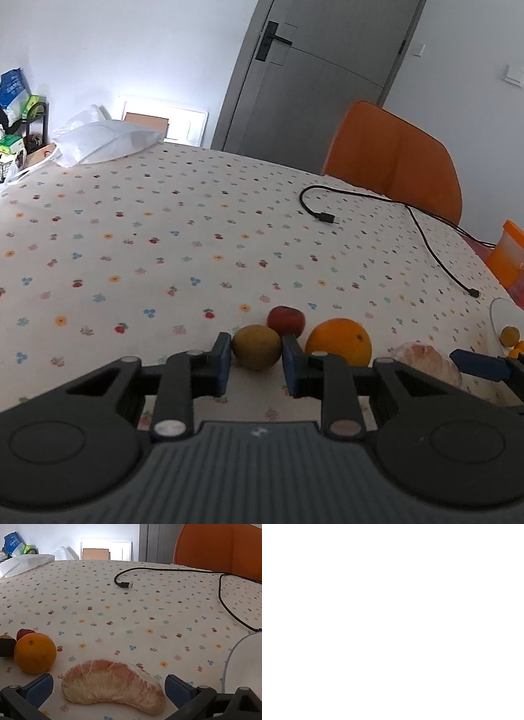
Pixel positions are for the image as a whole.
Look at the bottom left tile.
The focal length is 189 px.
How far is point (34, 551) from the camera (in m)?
1.677
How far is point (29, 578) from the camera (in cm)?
38.6
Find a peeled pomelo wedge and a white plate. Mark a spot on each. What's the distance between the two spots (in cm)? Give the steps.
Peeled pomelo wedge: at (114, 686), depth ≈ 15.1 cm
White plate: at (254, 651), depth ≈ 15.0 cm
Gap in the image plane ≈ 14.8 cm
Depth gap = 15.1 − 15.0 = 0.1 cm
Total distance = √(gap in the image plane² + depth gap²) = √(14.8² + 0.1²) = 14.8 cm
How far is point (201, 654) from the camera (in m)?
0.194
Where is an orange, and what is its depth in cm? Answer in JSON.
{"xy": [35, 652], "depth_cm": 16.4}
